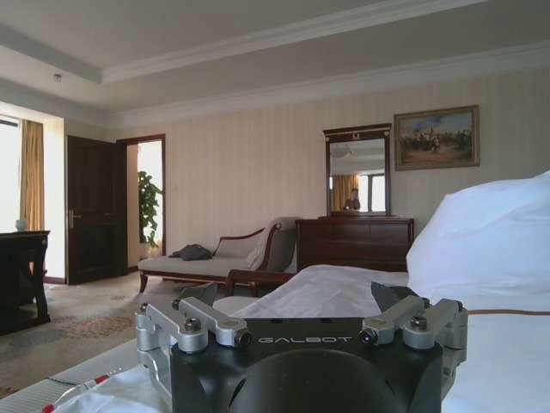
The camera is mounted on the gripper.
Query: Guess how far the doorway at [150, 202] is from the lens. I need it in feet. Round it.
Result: 17
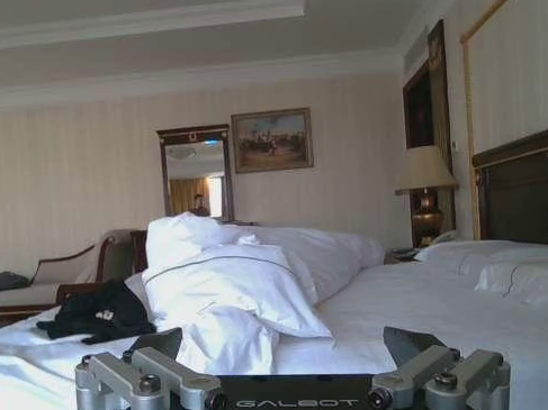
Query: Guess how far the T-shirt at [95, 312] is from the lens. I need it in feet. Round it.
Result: 4
